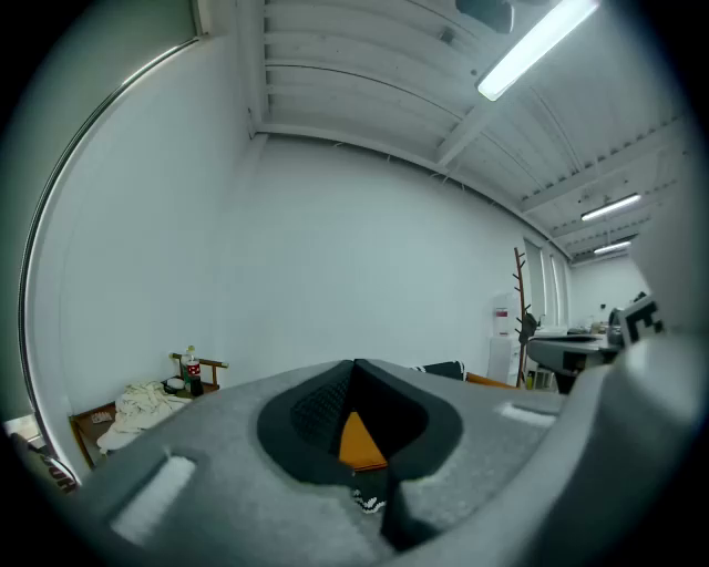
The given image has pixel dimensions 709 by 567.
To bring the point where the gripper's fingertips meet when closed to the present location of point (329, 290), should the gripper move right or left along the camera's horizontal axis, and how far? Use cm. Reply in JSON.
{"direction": "left", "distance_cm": 18.9}

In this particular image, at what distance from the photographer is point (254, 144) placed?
118.6 centimetres

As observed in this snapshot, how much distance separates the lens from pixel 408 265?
4.657ft

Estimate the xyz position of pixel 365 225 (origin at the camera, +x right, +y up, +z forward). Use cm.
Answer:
(9.3, 46.5, 138.4)

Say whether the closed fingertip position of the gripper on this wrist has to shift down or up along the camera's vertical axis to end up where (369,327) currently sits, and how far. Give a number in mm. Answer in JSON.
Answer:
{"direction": "down", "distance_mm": 311}

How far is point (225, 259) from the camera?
1.071m

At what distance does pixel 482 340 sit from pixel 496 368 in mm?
377

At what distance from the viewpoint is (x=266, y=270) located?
3.733 feet

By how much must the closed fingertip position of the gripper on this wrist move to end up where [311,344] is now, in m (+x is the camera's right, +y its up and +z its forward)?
(-0.309, -0.413, 1.019)

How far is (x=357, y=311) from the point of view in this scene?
124.7 centimetres

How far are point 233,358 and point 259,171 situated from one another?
5.148ft

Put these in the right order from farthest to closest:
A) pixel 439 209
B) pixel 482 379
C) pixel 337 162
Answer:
pixel 439 209, pixel 337 162, pixel 482 379

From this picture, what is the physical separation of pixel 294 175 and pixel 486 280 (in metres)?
2.315

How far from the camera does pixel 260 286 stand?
3.646 feet

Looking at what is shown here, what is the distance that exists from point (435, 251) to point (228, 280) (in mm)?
1795

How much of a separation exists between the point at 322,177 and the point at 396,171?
2.632 ft

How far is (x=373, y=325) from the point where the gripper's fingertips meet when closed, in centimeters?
119.6

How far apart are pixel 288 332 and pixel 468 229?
213.0 centimetres

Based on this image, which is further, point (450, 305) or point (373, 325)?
point (450, 305)

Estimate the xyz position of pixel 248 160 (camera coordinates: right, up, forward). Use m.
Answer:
(-0.943, 1.075, 1.159)

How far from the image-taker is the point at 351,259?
4.280ft

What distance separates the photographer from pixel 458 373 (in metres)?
1.270

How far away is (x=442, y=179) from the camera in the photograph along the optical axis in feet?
5.719

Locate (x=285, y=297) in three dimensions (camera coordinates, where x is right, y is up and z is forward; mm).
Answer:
(-491, -126, 1141)

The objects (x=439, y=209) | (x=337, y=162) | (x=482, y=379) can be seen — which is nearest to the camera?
(x=482, y=379)

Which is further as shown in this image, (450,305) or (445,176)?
(445,176)

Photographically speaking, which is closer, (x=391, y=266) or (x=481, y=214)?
(x=391, y=266)
